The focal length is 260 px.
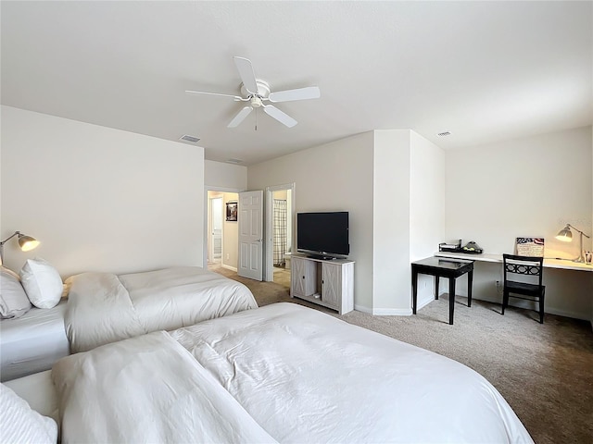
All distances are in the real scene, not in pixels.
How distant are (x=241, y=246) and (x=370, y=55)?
4887 mm

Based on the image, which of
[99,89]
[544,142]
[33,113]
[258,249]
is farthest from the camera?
[258,249]

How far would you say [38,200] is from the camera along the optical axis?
10.3ft

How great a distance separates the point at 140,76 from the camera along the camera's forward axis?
2.33 metres

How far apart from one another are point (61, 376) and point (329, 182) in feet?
12.4

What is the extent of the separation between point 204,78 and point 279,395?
2.50 meters

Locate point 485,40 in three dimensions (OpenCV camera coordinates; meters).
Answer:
(1.36, -1.31, 1.86)

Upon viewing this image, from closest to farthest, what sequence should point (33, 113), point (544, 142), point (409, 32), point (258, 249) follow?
1. point (409, 32)
2. point (33, 113)
3. point (544, 142)
4. point (258, 249)

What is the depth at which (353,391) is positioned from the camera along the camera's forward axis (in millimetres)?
1042

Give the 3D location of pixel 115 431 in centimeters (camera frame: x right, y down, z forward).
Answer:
(-58, 67, 83)

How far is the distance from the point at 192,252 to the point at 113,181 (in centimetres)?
159

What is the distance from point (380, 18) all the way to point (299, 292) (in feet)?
12.3

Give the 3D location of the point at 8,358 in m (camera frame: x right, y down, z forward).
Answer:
(-1.90, 0.90, 1.71)

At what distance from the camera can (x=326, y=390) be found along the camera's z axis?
3.46 ft

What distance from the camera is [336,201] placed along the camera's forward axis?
422 cm

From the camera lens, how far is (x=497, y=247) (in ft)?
13.9

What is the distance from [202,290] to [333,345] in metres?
1.64

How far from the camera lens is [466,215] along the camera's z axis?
4.52m

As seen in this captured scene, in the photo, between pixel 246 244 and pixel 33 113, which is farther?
pixel 246 244

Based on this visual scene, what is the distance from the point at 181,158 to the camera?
4.35m

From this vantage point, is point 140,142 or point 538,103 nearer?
point 538,103

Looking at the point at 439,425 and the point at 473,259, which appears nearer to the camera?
the point at 439,425

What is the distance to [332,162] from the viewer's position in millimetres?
4266
